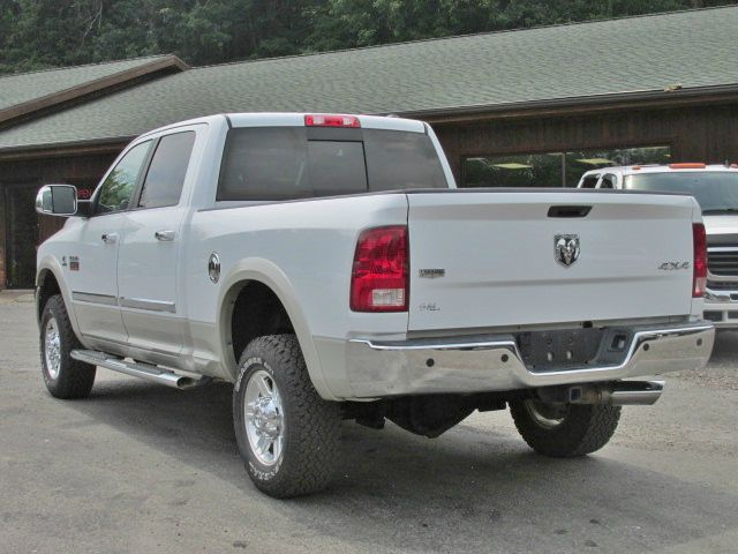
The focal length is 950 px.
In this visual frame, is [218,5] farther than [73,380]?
Yes

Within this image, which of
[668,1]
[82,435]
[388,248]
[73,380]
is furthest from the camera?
[668,1]

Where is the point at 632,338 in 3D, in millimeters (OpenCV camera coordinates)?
(1332, 312, 4781)

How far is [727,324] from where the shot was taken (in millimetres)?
9602

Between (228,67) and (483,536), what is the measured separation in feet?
76.8

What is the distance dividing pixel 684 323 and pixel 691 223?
1.77ft

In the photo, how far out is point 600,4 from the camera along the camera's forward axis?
36.1m

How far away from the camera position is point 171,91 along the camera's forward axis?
24.6 metres

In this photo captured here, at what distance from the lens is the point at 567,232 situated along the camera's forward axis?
15.4 ft

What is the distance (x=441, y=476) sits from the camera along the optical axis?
18.1 feet

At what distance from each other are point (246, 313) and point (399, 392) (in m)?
1.55

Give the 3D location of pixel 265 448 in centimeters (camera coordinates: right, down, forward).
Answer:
(-56, 93, 512)

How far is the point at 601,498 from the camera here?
16.6ft

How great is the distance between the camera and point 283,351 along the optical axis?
4.89 meters

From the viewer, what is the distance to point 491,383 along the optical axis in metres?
4.38

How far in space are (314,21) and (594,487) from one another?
1701 inches

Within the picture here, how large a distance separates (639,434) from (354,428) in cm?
201

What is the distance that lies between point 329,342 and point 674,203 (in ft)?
6.54

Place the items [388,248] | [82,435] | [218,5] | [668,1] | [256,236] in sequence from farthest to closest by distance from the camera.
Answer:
[218,5] → [668,1] → [82,435] → [256,236] → [388,248]

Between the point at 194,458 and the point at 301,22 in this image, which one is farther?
the point at 301,22

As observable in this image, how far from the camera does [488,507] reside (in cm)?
489

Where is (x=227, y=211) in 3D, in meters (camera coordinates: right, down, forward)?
(-0.81, -0.37, 5.43)
